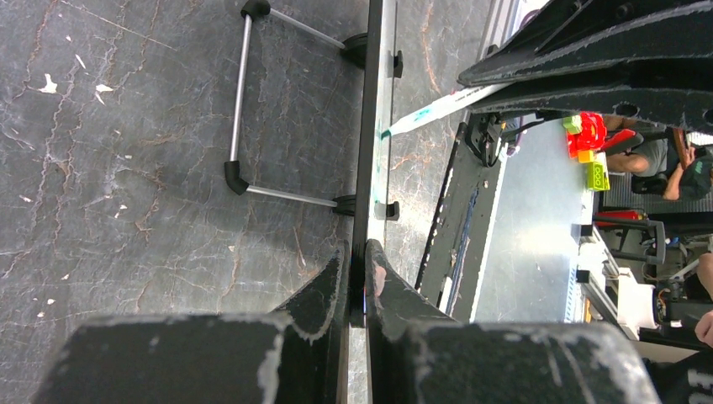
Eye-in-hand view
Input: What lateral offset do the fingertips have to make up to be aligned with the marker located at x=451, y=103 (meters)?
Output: Right: 0.053 meters
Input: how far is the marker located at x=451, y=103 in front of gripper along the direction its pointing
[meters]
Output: 0.092 meters
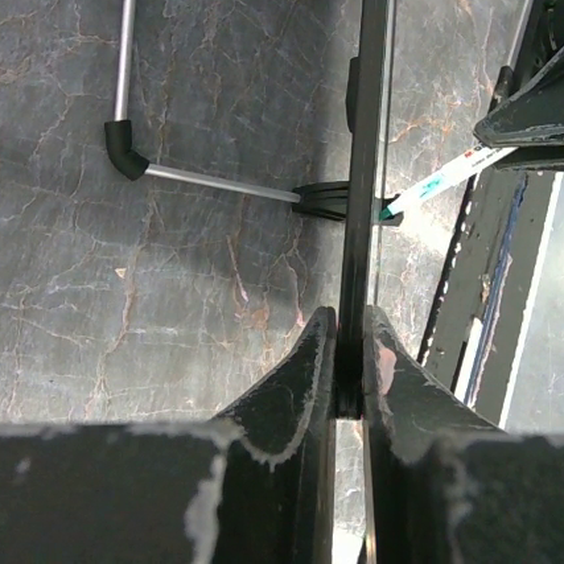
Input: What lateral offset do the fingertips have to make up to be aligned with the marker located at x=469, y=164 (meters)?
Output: Right: 0.051 meters
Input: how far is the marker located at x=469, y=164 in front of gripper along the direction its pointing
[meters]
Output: 0.103 meters
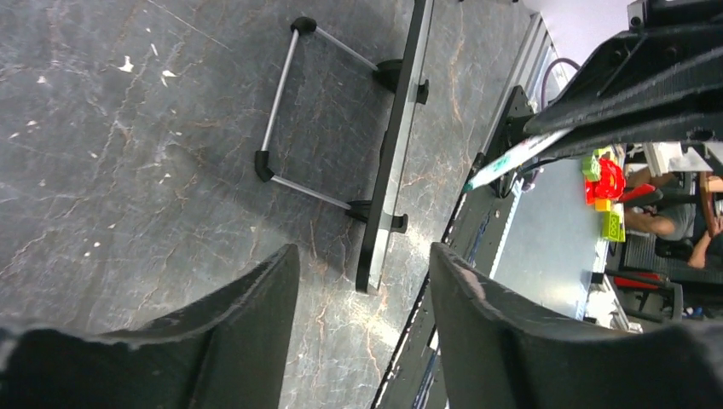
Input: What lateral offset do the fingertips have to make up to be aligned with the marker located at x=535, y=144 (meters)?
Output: Right: 0.100 meters
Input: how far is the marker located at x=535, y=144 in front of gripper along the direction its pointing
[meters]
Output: 0.082 meters
